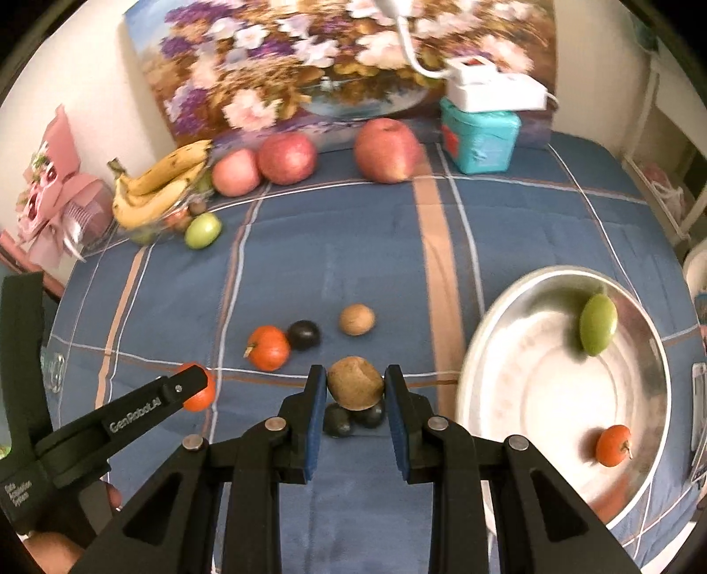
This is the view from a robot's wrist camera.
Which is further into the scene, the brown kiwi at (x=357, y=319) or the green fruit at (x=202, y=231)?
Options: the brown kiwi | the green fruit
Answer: the green fruit
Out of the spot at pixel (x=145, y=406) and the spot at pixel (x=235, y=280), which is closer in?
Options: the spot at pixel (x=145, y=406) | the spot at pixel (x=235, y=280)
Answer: the spot at pixel (x=145, y=406)
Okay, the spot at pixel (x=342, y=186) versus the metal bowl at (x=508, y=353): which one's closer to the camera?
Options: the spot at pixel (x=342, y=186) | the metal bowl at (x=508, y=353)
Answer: the metal bowl at (x=508, y=353)
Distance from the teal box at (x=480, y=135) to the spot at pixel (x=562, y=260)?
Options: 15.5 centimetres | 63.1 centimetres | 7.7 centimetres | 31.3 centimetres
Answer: 15.5 centimetres
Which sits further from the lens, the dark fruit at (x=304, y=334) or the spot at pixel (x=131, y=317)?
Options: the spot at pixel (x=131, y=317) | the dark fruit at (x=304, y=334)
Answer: the spot at pixel (x=131, y=317)
